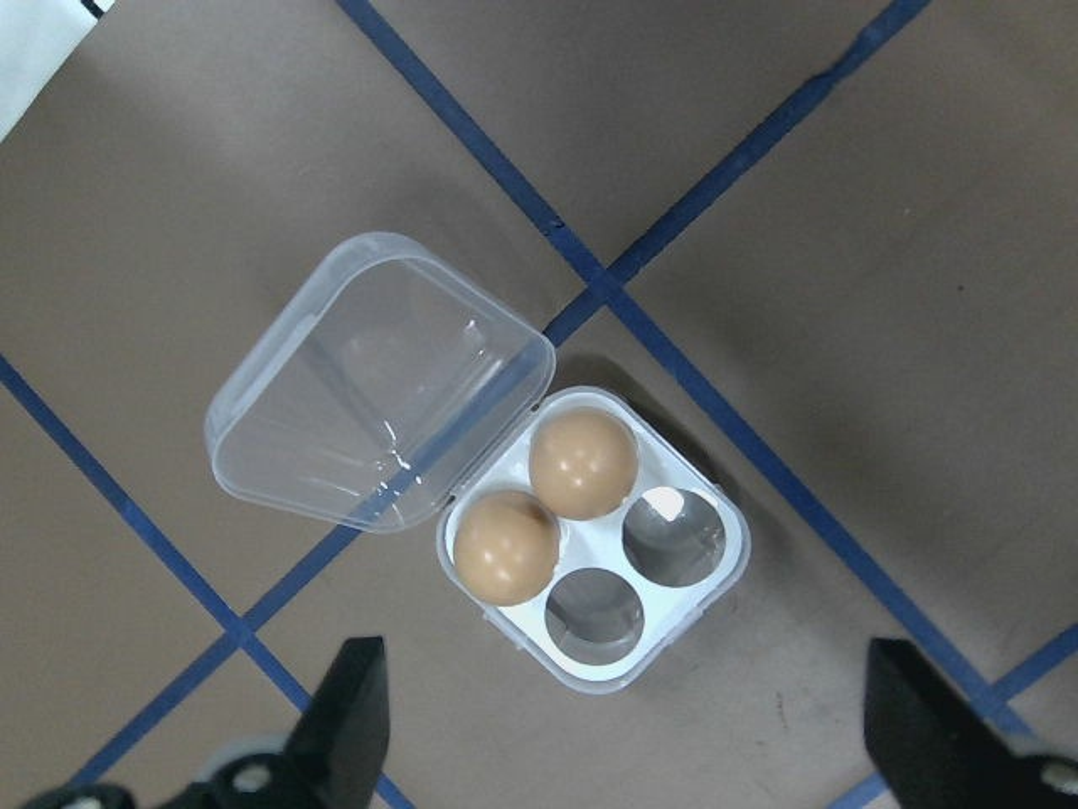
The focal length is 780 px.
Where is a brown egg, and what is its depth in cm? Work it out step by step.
Pixel: (581, 464)
Edge pixels: (583, 408), (583, 518)
Span in pixels = 518 − 408 = 110 px
Actual span ≈ 4.1 cm
Distance from the camera = focal length × actual span ÷ span in pixels = 780 × 4.1 ÷ 110 = 29.1 cm
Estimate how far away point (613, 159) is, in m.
0.32
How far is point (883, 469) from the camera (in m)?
0.33
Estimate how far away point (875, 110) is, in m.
0.31
